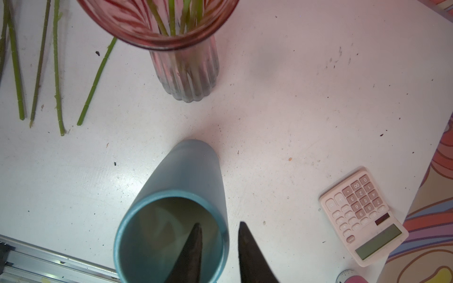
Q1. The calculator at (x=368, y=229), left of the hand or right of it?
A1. right

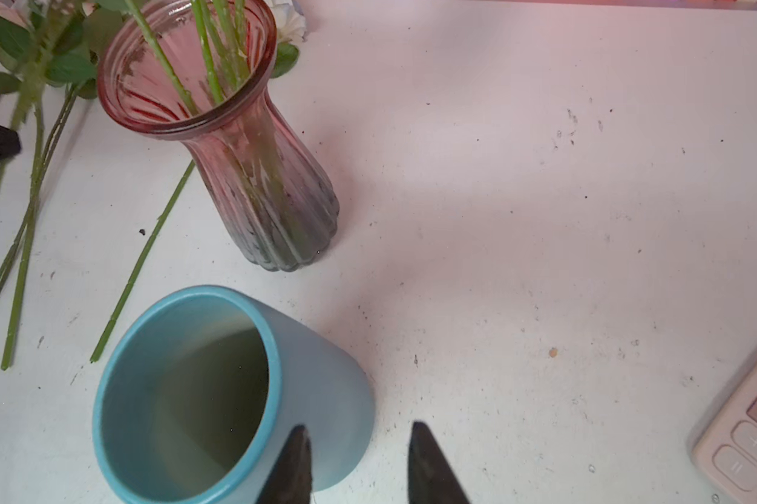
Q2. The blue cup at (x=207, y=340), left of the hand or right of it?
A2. left

